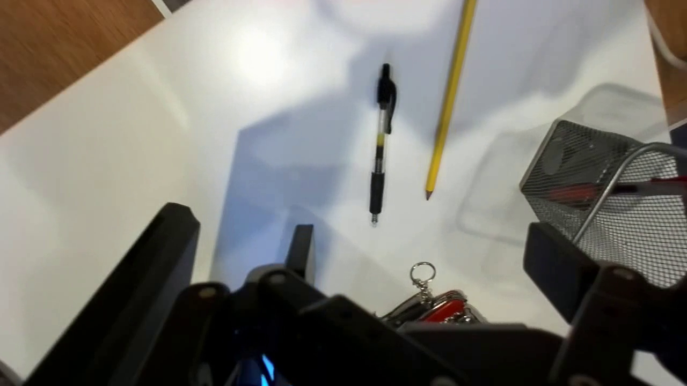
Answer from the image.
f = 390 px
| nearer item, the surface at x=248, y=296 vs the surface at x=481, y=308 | surface at x=248, y=296 |
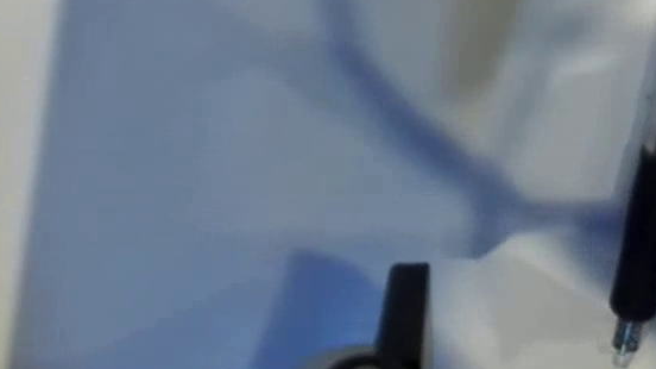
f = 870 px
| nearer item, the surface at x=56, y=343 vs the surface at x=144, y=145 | surface at x=144, y=145 |
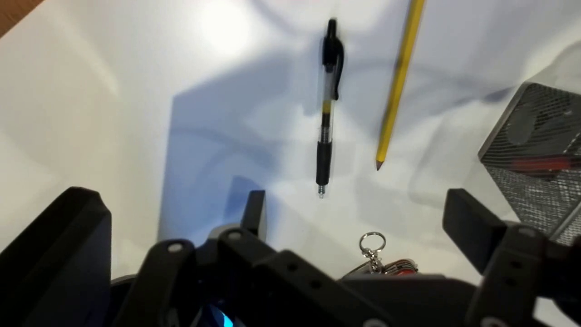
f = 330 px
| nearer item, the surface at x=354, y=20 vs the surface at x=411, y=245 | surface at x=354, y=20 |
